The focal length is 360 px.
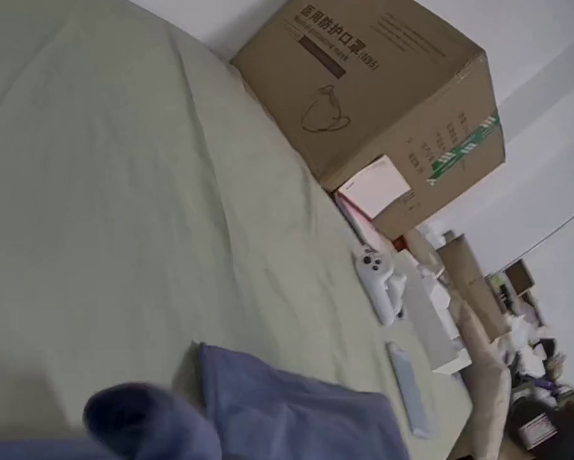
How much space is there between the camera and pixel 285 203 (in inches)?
20.12

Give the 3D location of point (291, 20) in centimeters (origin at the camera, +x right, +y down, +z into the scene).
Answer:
(5.0, -63.5, 100.9)

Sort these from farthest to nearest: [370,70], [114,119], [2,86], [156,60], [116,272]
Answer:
[370,70]
[156,60]
[114,119]
[2,86]
[116,272]

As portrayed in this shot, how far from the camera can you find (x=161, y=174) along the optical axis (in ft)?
0.977

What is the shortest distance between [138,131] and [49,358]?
0.249 m

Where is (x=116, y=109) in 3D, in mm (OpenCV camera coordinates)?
(-155, -124, 316)

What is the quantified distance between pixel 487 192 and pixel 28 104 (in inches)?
107.59

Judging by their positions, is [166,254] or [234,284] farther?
[234,284]

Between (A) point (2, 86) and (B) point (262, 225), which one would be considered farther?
(B) point (262, 225)

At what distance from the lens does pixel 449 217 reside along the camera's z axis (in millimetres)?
2426

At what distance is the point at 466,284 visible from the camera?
1.588 m

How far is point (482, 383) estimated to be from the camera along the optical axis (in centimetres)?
98.5

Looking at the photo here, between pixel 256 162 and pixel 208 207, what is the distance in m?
0.223

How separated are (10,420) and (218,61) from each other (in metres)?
1.025

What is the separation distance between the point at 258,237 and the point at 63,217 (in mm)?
210

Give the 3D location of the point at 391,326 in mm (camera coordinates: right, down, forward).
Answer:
(188, 157, 611)

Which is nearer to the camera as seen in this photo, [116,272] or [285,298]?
[116,272]

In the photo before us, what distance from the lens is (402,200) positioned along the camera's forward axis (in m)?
1.011

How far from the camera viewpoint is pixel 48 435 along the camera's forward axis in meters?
0.101

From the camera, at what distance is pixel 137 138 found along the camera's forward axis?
1.010 feet

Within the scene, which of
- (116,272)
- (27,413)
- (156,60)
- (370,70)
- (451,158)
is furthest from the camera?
(451,158)

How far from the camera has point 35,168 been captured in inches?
7.31

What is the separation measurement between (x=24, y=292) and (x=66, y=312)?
0.023 m
